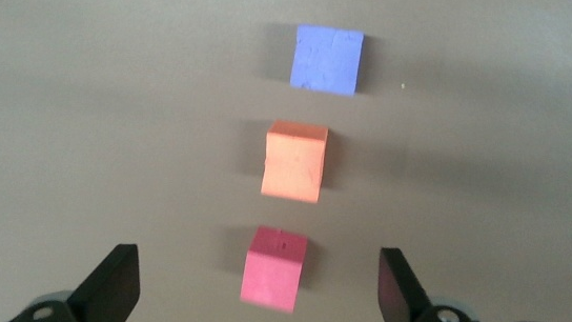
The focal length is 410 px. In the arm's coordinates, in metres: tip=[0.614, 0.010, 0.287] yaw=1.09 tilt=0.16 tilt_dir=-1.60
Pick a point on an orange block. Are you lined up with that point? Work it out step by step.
Orange block: pixel (294, 145)
Where the gripper would land: (309, 142)
Offset right in the image ~ -0.013 m
Offset up in the image ~ -0.002 m
Image right, in the arm's axes = (cos(yaw), sin(yaw)) = (cos(1.09), sin(1.09)) = (0.462, 0.887)
Image up, in the arm's axes = (-sin(yaw), cos(yaw)) = (-0.887, 0.462)
Move = offset right * image right + offset up * image up = -0.013 * (0.462, 0.887) + (-0.002) * (-0.887, 0.462) = (-0.004, -0.012) m
New position = tip + move = (0.614, 0.010) + (-0.004, -0.012) = (0.610, -0.002) m
Length of the move = sqrt((-0.004)**2 + (-0.012)**2) = 0.013 m
Lined up (within 0.02 m)? 0.013 < 0.02, so yes
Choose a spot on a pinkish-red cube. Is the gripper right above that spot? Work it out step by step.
Pinkish-red cube: pixel (276, 256)
Where the gripper would land: (309, 142)
Offset right in the image ~ -0.038 m
Offset up in the image ~ -0.129 m
Image right, in the arm's axes = (cos(yaw), sin(yaw)) = (cos(1.09), sin(1.09)) = (0.462, 0.887)
Image up, in the arm's axes = (-sin(yaw), cos(yaw)) = (-0.887, 0.462)
Move = offset right * image right + offset up * image up = -0.038 * (0.462, 0.887) + (-0.129) * (-0.887, 0.462) = (0.097, -0.093) m
New position = tip + move = (0.614, 0.010) + (0.097, -0.093) = (0.711, -0.083) m
Length of the move = sqrt(0.097**2 + (-0.093)**2) = 0.134 m
Lined up (within 0.02 m)? 0.134 >= 0.02, so no
